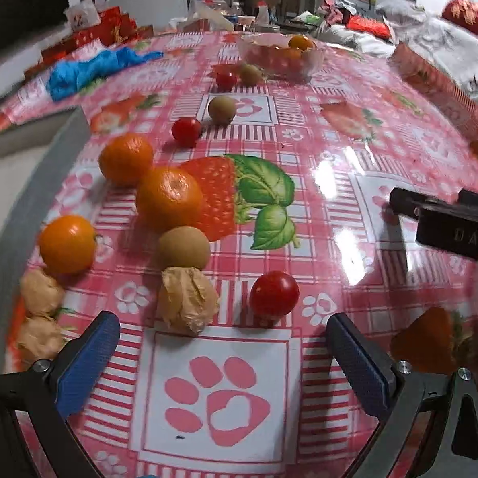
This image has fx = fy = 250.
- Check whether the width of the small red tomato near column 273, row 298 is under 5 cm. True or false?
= true
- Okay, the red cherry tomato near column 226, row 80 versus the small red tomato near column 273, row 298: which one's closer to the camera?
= small red tomato
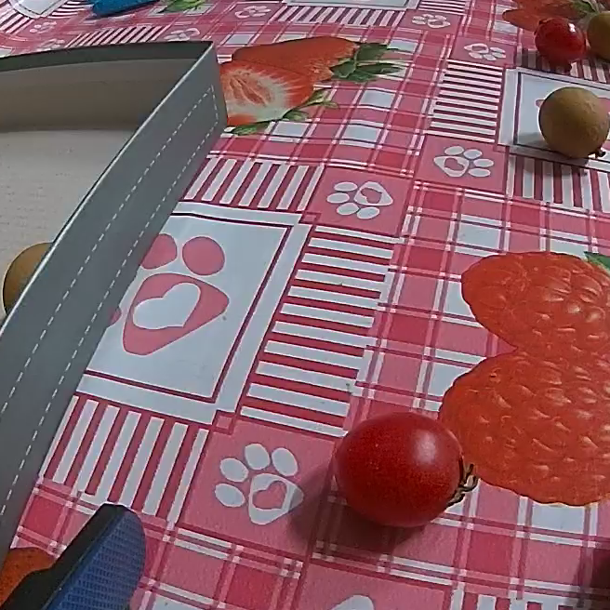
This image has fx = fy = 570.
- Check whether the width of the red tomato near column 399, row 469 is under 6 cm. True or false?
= true
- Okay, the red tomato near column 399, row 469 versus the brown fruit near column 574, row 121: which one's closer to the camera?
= red tomato
